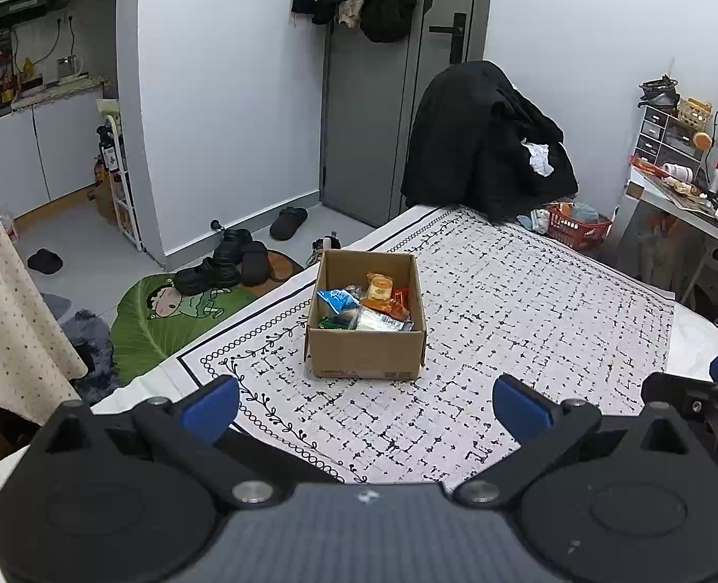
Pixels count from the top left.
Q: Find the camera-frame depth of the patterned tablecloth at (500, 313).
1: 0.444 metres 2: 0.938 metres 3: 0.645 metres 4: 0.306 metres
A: 3
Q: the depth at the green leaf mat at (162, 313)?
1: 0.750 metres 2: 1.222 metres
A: 2
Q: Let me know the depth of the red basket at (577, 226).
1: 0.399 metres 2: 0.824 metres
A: 2
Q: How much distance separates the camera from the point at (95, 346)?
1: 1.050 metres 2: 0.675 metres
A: 1
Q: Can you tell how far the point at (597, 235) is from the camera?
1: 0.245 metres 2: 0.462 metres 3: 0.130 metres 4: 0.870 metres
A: 4
